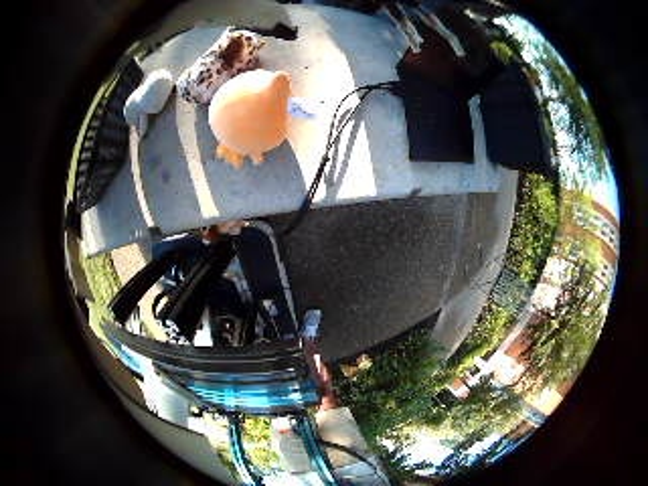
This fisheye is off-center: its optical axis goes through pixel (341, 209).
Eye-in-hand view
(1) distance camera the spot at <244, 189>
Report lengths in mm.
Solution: The spot at <244, 189> sits about 232 millimeters away.
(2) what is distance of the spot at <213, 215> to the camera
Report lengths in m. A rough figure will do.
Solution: 0.22 meters from the camera.
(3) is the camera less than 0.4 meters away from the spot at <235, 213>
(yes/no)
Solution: Yes.
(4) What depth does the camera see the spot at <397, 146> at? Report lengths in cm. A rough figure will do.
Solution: 30 centimeters, roughly.
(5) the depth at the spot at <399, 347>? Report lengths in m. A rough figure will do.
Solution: I'd say 1.35 meters.
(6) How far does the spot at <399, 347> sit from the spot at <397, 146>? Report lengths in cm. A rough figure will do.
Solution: approx 197 centimeters
